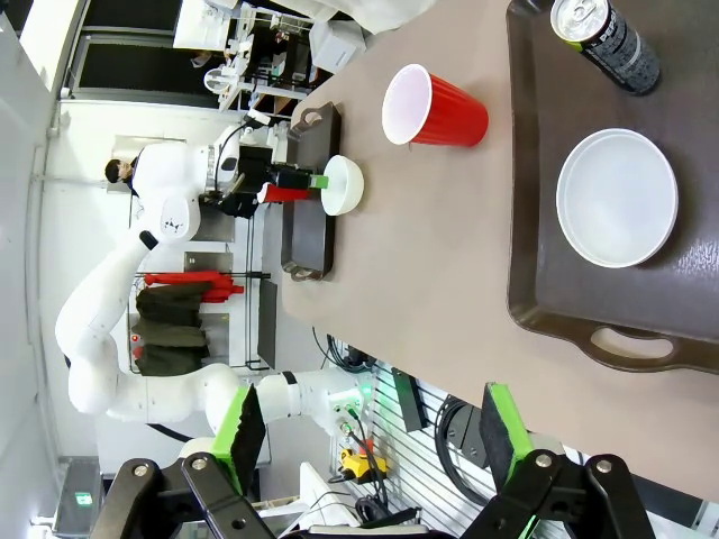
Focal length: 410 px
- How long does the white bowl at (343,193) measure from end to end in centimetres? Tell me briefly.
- Estimated 10.3 cm.
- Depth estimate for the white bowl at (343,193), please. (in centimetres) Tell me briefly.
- Approximately 72.1 cm.
